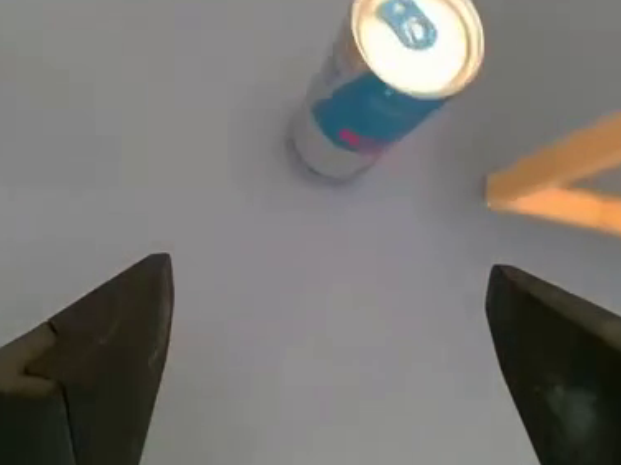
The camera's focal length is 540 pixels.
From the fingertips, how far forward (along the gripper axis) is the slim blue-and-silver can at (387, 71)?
Something like 102 millimeters.
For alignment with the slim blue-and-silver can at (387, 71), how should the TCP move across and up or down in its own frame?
The gripper should go 26 millimeters to the right and 30 millimeters up.
